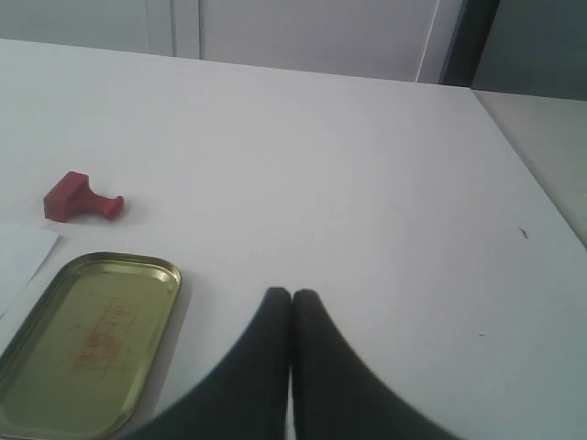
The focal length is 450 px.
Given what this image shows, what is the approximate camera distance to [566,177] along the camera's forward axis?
0.505 meters

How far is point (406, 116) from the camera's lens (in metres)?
0.592

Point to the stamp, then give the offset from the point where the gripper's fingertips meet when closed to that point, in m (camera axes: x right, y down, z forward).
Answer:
(81, 199), offset (-0.182, -0.034, 0.269)

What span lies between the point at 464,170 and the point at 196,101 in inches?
13.30

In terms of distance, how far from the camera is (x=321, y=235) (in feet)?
1.288

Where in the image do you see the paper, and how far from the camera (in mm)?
(21, 258), 349 mm

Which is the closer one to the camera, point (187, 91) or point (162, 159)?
point (162, 159)

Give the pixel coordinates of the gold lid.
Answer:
(85,341)

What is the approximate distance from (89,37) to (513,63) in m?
0.827

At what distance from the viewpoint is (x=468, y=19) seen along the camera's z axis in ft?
2.681

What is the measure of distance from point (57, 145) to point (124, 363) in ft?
0.946

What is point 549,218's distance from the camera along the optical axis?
435 millimetres

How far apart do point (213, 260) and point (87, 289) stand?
9.1 centimetres

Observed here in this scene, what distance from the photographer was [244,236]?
38.5cm

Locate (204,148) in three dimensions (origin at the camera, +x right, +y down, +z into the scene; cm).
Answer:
(-9.6, -5.5, 49.3)

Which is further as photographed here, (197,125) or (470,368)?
(197,125)

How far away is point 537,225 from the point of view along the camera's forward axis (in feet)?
1.397

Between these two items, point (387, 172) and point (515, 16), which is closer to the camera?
point (387, 172)

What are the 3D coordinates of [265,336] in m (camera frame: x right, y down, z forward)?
(-0.005, 0.025, 0.084)

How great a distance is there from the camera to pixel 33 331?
297 mm
